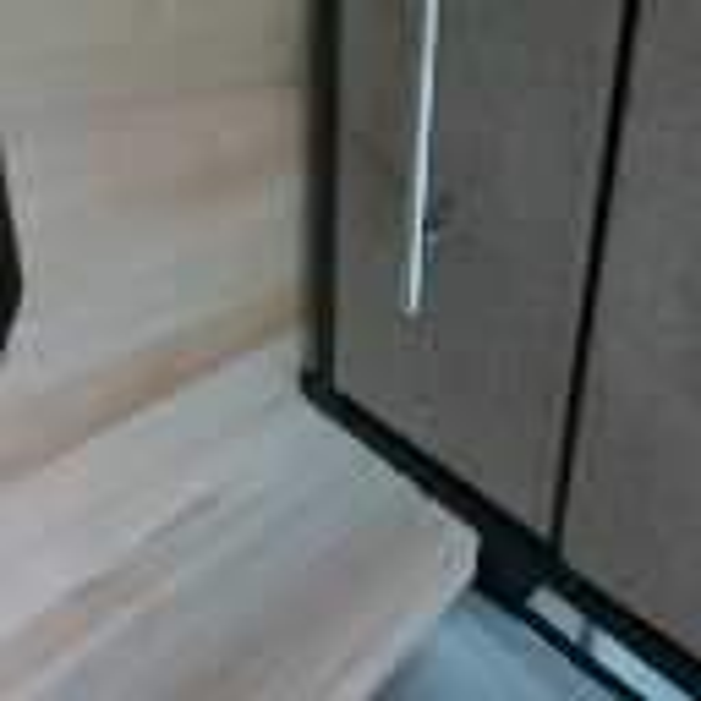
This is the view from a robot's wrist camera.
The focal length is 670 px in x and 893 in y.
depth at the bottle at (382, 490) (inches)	not in this picture
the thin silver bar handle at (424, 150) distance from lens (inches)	18.7
